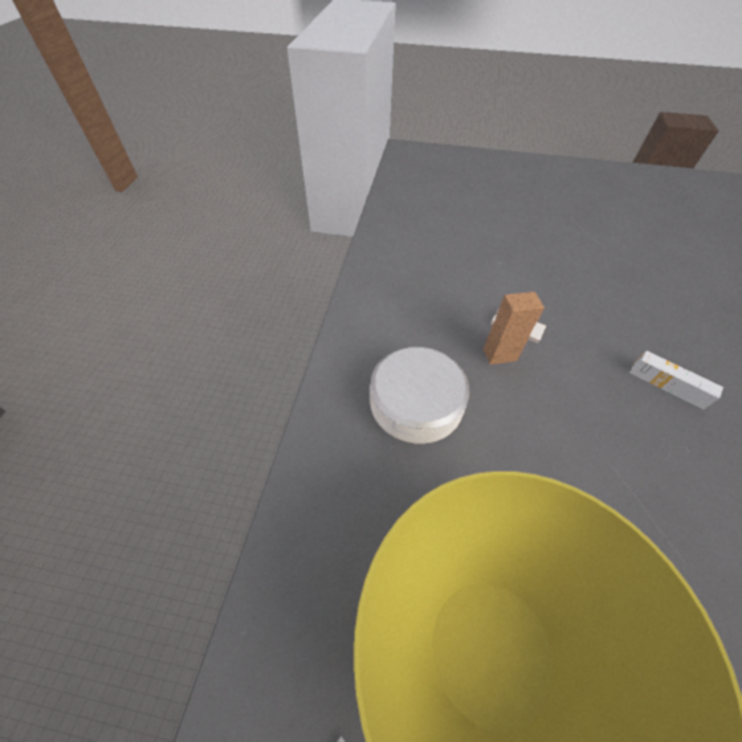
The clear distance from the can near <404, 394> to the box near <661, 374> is 174 millimeters.
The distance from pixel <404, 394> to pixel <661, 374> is 247 millimeters.
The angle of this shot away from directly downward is 36°.
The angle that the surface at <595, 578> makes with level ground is 61°.
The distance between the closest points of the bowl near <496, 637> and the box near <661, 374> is 209 millimeters.
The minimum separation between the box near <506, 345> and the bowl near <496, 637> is 150 millimeters.
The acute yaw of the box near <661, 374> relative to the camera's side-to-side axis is 39°.
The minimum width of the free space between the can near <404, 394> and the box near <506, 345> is 46 millimeters.
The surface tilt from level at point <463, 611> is 0°.
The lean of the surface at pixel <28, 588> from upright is 90°.
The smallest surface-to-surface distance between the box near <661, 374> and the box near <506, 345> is 109 millimeters.
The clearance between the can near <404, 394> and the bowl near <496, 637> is 75 millimeters.
